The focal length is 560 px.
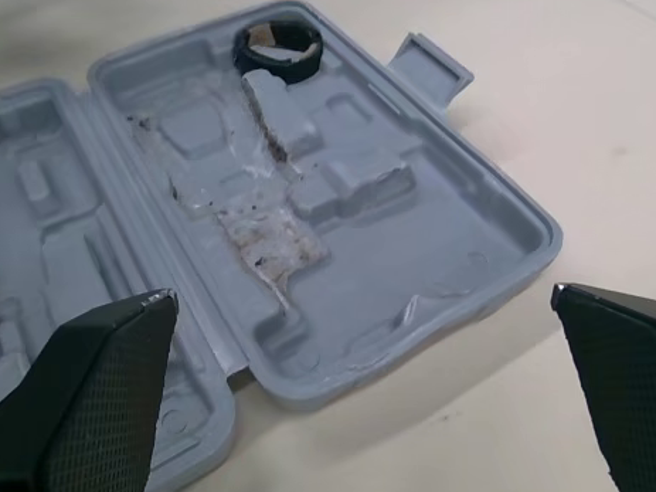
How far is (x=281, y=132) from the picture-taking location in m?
0.239

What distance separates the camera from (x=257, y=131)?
9.93 inches

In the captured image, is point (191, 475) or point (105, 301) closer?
point (191, 475)

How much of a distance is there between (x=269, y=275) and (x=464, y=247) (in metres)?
0.072

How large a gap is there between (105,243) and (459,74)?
0.155 meters

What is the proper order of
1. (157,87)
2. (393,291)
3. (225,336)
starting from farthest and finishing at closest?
(157,87)
(393,291)
(225,336)

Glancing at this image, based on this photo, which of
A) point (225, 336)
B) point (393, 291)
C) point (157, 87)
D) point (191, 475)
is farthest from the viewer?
point (157, 87)

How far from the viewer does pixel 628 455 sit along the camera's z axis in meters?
0.080

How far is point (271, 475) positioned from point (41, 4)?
0.319m

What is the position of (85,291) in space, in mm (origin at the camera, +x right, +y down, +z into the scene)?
(-82, 15, 186)

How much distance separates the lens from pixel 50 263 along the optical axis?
0.194m

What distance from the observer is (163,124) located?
0.257 m

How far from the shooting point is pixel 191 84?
0.276 m

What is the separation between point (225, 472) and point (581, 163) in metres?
0.196

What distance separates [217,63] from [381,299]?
0.161m

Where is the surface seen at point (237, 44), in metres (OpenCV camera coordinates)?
(-0.045, -0.100, 0.277)

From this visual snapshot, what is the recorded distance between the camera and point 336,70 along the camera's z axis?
0.894 feet

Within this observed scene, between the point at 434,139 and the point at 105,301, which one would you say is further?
the point at 434,139

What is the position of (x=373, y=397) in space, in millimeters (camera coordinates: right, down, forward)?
(14, 48, 179)

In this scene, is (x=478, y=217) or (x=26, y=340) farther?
(x=478, y=217)

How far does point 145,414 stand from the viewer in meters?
0.084

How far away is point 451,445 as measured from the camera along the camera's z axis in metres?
0.168

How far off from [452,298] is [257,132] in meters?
0.122
